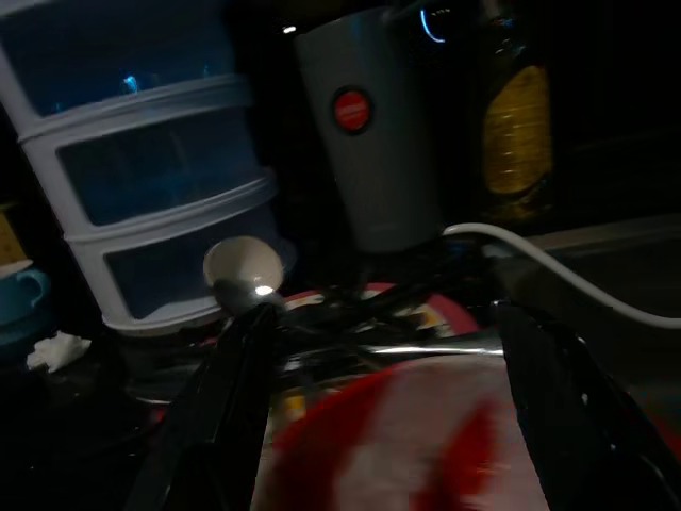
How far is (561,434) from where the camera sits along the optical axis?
2.94 inches

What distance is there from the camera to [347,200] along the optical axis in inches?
19.05

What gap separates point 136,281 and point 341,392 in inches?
12.83

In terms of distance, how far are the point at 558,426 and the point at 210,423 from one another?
59 mm

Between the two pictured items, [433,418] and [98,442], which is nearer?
[433,418]

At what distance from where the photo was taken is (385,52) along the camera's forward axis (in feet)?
1.343

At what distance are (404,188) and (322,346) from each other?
0.758 feet

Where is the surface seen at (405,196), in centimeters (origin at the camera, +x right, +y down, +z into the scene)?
(6.5, -6.1, 46.1)

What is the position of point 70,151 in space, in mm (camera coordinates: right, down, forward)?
(-242, -90, 380)

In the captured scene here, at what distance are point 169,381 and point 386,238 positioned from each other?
272 millimetres

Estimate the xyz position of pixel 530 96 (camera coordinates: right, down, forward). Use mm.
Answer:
(203, -172, 473)

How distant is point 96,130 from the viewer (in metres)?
0.361

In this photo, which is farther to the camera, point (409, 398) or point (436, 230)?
point (436, 230)

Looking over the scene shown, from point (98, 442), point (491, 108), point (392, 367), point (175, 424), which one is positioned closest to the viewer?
point (175, 424)

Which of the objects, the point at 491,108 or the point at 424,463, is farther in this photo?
the point at 491,108

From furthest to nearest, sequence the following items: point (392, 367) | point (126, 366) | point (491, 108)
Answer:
1. point (491, 108)
2. point (126, 366)
3. point (392, 367)

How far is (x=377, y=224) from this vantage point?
1.558 ft

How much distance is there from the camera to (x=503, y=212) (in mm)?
513

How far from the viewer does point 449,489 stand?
0.179 m

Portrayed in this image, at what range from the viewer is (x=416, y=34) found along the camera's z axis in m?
0.426

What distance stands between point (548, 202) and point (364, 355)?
0.346 metres

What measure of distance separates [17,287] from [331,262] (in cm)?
36.0

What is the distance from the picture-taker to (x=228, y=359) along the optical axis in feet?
0.265
